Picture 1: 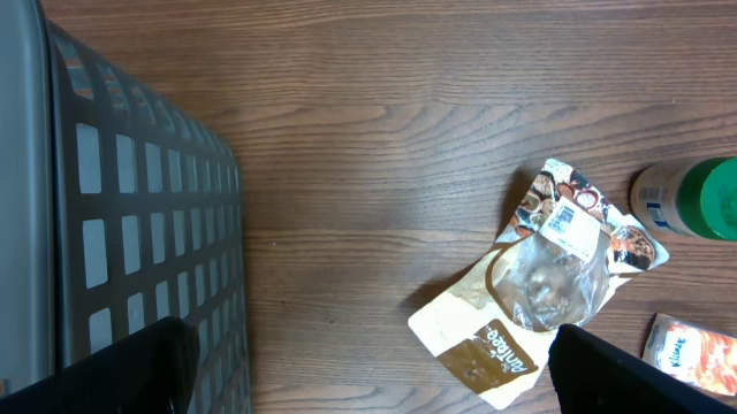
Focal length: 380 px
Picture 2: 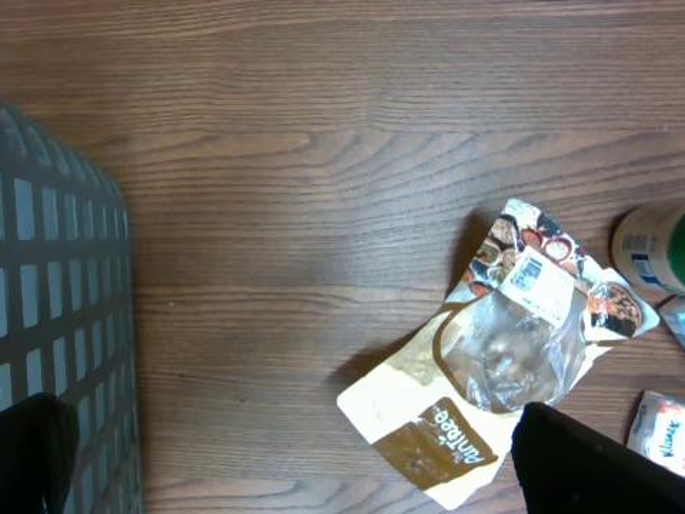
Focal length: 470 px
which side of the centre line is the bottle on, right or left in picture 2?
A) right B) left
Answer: A
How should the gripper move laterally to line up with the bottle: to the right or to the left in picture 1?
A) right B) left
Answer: A
